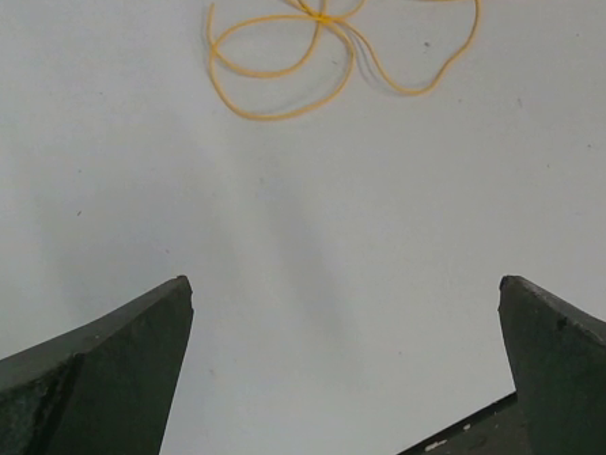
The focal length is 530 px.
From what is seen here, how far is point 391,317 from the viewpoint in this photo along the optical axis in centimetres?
34.6

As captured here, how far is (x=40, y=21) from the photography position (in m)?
0.340

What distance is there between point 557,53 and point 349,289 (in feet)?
0.794

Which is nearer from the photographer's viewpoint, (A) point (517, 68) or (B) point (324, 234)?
(B) point (324, 234)

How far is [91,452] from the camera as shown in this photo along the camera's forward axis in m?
0.096

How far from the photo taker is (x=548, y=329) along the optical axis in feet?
0.361

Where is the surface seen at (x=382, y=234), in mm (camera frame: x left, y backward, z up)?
(-54, -352, -5)

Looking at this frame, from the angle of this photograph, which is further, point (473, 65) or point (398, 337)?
point (473, 65)

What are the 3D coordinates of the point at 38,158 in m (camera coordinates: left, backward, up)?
(0.157, -0.330, 0.041)

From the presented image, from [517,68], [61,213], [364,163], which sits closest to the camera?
[61,213]

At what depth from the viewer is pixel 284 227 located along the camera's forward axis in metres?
0.344

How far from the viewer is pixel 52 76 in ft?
1.105

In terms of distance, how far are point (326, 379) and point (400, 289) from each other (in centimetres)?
7.5

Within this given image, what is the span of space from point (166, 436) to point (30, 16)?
269 millimetres

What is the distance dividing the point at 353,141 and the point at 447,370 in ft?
0.542

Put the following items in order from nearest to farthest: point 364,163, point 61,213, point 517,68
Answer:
point 61,213, point 364,163, point 517,68

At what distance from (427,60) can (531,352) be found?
11.62 inches

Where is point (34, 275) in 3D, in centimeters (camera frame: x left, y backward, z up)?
(15.5, -32.2, -2.8)

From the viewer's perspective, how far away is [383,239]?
352mm

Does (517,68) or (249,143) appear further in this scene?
(517,68)

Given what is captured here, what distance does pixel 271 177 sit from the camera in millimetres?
347

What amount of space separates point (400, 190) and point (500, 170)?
78 mm

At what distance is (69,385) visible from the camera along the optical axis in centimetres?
8.9
